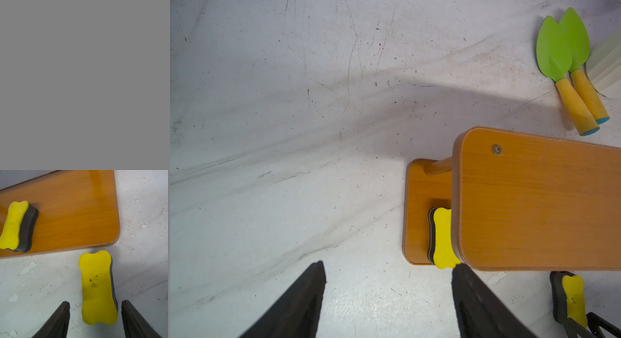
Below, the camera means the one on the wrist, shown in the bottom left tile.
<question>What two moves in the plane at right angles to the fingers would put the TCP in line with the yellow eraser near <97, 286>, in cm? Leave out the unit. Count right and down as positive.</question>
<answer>0.2, -1.2</answer>
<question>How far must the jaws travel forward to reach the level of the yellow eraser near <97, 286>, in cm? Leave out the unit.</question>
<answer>1.3</answer>
